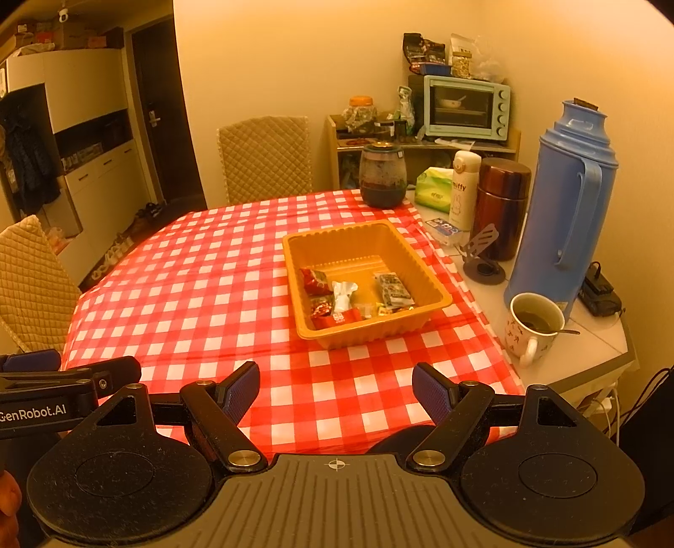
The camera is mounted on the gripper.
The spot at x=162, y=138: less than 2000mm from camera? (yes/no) no
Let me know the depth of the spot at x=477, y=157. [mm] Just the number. 593
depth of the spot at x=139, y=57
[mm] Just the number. 2077
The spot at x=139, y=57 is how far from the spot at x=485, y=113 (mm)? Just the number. 3276
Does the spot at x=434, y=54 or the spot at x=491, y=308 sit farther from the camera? spot at x=434, y=54
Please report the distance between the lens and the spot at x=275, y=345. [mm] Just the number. 456
